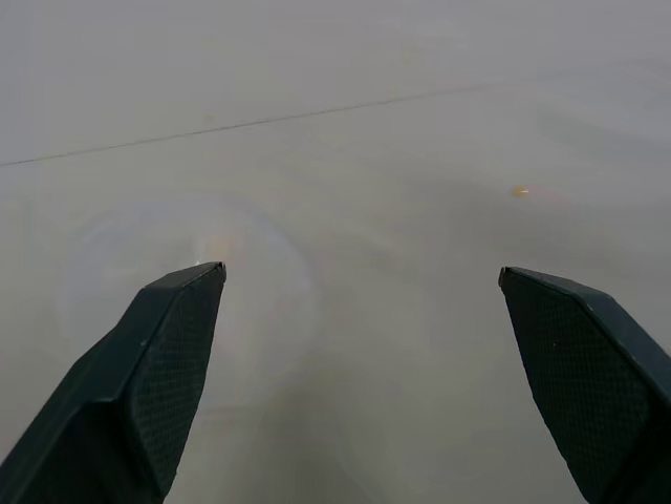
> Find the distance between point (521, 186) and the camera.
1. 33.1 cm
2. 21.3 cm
2. 21.3 cm
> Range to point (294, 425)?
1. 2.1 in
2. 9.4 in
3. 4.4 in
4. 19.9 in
3. 4.4 in
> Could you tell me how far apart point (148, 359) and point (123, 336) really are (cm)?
0.6 cm
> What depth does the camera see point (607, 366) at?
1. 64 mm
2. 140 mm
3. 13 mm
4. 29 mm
1. 64 mm
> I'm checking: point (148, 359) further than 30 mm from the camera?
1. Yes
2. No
1. Yes
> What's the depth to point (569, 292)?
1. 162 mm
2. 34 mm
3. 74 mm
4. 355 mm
3. 74 mm
